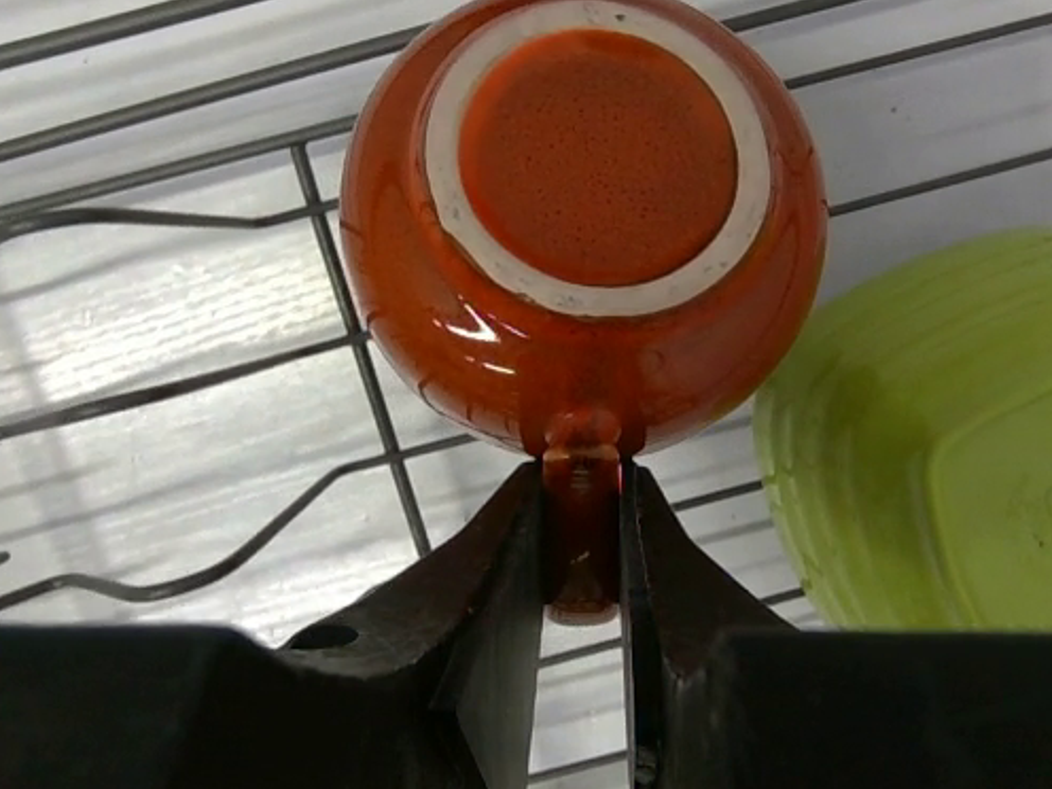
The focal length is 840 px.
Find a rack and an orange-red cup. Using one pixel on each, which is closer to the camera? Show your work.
Rack: at (56, 211), depth ≈ 20.5 cm
Orange-red cup: at (584, 206), depth ≈ 12.6 cm
Comparison: 12.6 < 20.5
Answer: orange-red cup
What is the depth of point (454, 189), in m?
0.12
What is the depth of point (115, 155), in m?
0.20
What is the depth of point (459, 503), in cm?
22.2
